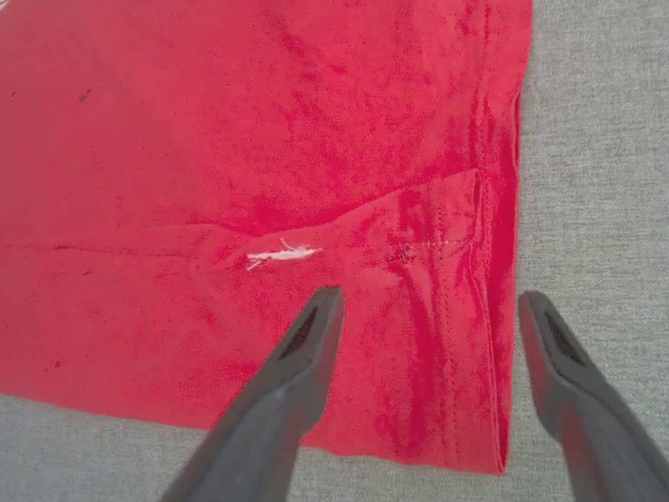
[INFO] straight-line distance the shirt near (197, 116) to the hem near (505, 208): 14 cm
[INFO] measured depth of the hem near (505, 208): 15 cm
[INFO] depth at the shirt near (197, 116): 21 cm
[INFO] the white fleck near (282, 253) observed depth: 18 cm
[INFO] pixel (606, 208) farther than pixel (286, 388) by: 6 cm
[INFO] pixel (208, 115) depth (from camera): 21 cm
